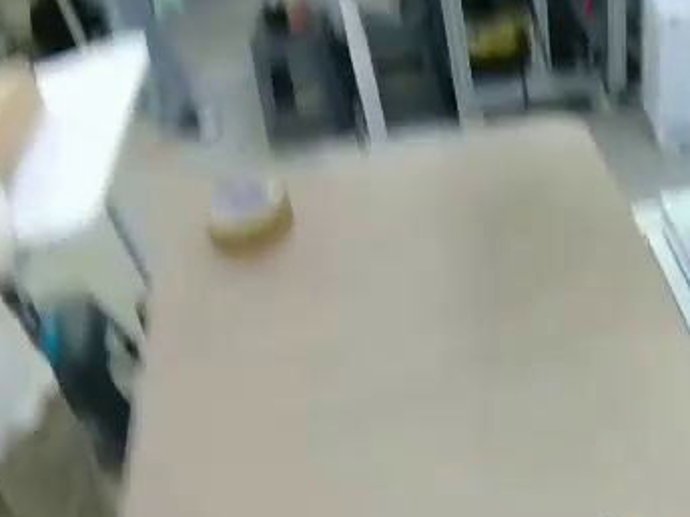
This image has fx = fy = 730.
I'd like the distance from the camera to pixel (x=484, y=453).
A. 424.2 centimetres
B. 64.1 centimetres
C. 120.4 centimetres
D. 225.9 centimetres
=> B. 64.1 centimetres
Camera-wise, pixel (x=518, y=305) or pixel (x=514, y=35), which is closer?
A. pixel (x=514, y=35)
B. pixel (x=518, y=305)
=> B. pixel (x=518, y=305)
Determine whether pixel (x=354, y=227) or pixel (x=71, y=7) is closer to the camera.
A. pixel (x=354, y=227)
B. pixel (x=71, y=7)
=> A. pixel (x=354, y=227)
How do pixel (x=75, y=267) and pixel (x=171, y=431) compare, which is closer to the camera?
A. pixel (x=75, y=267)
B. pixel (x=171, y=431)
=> B. pixel (x=171, y=431)
